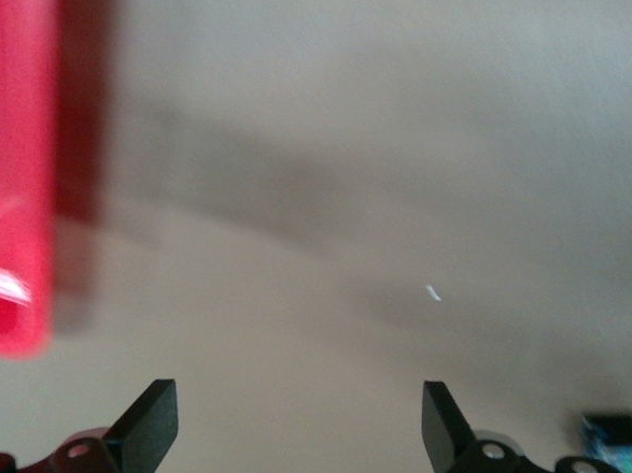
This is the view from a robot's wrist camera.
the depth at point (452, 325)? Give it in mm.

255

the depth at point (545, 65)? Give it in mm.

183

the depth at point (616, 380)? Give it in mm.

259

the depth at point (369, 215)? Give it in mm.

228

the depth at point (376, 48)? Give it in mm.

190

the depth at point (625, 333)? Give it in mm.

242

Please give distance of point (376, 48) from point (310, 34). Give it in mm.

30

